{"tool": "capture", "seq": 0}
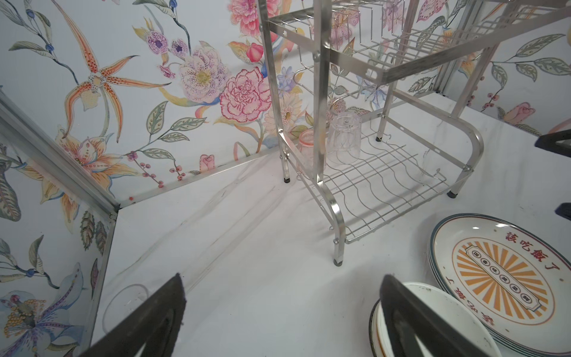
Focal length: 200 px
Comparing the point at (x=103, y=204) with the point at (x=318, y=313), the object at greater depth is the point at (x=103, y=204).
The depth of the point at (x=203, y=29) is 42.7cm.
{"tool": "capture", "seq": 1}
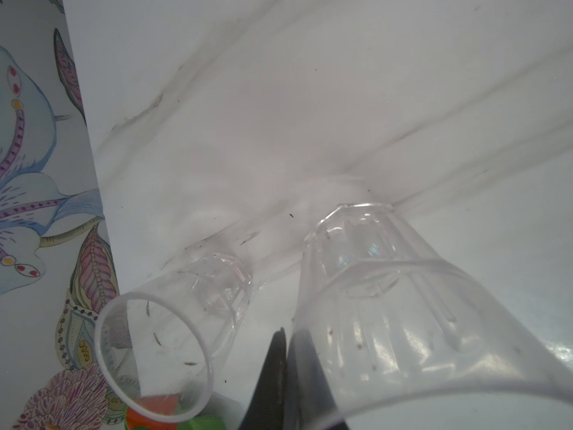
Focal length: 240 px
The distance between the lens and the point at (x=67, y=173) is 22.6cm.
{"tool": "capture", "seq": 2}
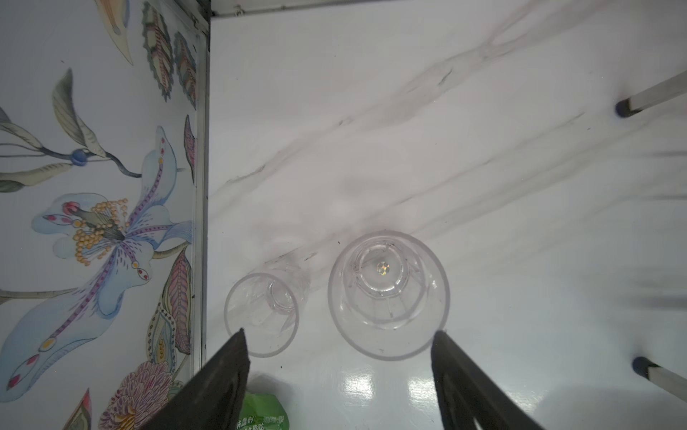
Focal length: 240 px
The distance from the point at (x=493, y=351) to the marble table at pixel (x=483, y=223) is 12.0cm.
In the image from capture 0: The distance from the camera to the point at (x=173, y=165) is 57.4cm.
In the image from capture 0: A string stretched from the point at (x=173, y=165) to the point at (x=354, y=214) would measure 50.0cm.
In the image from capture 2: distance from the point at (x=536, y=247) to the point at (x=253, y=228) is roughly 29.7cm
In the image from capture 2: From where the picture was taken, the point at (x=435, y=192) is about 25.3cm away.
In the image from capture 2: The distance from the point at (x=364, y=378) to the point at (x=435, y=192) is 19.9cm.
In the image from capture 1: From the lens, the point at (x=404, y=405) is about 17.0cm away.
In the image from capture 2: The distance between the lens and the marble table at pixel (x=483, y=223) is 24.7cm.
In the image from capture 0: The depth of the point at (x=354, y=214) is 44.7cm.
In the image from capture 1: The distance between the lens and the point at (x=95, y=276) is 25.1cm.
